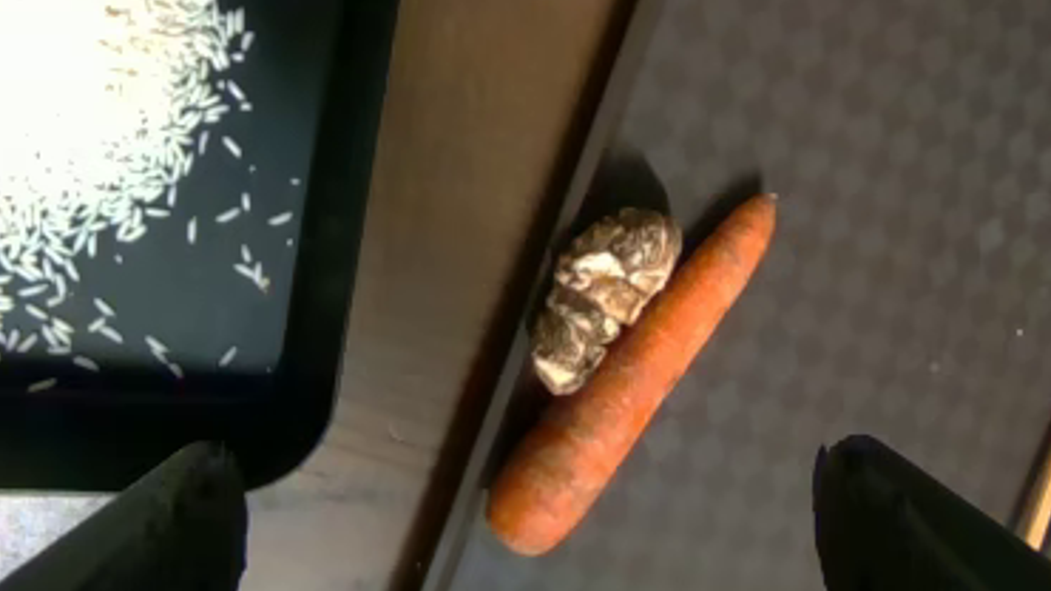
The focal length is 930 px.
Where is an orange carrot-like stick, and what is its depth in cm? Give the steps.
Pixel: (566, 458)
Opposite edges: (504, 544), (764, 196)
Size in pixels = √((764 - 504)² + (544 - 196)²) = 434 px
True size ≈ 13.3 cm
Distance from the camera = focal length · true size / size in pixels = 930 · 13.3 / 434 = 28.5 cm
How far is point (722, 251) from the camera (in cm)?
28.9
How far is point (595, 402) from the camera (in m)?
0.27
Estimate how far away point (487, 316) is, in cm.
28.8
